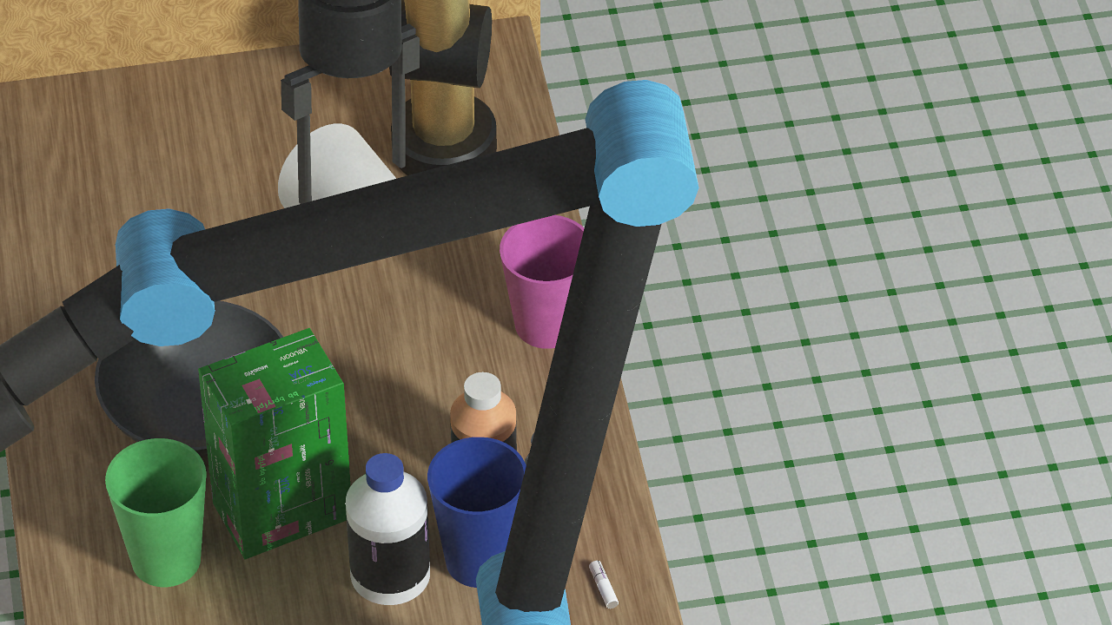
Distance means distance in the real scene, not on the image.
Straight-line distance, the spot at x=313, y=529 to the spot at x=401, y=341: 0.22 m.
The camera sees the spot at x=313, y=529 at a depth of 3.21 m.
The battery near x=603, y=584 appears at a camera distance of 3.16 m.
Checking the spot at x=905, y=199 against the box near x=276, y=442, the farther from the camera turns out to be the spot at x=905, y=199.
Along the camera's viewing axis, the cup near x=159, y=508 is 3.19 m out.
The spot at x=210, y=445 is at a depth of 3.16 m.
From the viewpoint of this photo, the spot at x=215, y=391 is 3.09 m away.
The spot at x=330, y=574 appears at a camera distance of 3.19 m.
